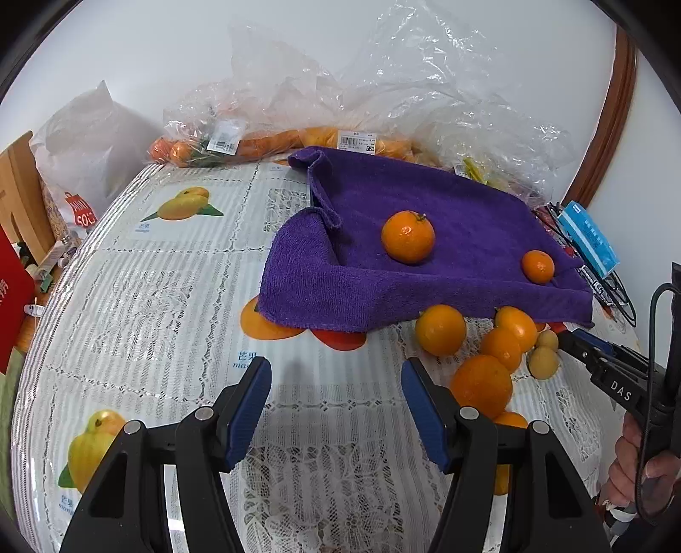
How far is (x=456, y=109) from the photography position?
26.2cm

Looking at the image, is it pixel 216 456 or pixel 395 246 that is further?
pixel 395 246

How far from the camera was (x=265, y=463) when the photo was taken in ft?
0.354

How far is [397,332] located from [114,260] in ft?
0.790

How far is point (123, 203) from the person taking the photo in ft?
0.704

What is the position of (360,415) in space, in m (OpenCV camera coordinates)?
(0.013, 0.066, 0.134)

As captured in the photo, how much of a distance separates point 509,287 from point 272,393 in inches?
7.25

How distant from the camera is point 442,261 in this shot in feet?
0.740

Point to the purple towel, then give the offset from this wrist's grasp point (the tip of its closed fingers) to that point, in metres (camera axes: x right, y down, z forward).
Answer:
(447, 204), offset (0.146, -0.155, 0.177)

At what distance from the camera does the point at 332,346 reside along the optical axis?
159 millimetres

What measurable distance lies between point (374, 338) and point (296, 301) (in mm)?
55

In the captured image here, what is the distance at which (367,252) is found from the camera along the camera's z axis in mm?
213

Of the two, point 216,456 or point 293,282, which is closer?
point 216,456

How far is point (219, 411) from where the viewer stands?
74 mm

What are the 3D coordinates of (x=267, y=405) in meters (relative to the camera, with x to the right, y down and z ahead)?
(-0.037, 0.059, 0.128)

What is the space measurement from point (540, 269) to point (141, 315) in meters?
0.369

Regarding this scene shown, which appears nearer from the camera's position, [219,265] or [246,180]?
[219,265]

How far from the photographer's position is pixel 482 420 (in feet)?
0.214

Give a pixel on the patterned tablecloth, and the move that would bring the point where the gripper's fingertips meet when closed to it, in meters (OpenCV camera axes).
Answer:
(170,289), offset (-0.119, -0.039, 0.030)
